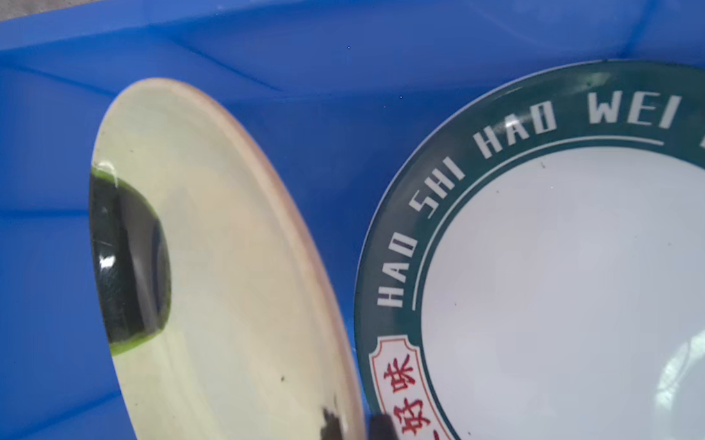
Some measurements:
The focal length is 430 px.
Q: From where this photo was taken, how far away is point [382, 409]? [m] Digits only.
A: 0.186
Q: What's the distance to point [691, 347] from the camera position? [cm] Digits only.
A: 15.3
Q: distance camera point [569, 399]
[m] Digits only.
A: 0.170
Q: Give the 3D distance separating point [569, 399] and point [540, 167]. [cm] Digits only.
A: 8.5
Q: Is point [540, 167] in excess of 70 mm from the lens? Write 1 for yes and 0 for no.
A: 1
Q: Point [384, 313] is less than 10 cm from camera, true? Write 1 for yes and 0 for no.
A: 0
